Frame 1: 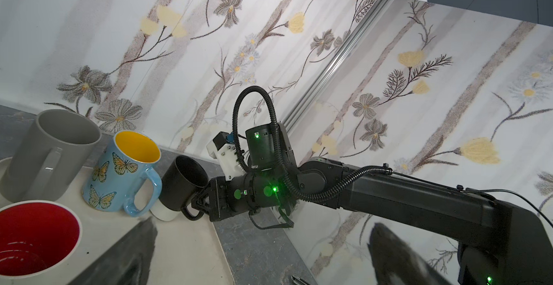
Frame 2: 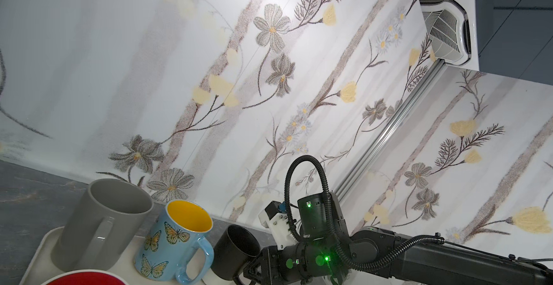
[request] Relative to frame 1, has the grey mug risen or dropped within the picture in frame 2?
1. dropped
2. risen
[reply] 1
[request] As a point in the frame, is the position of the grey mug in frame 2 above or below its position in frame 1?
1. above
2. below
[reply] 2
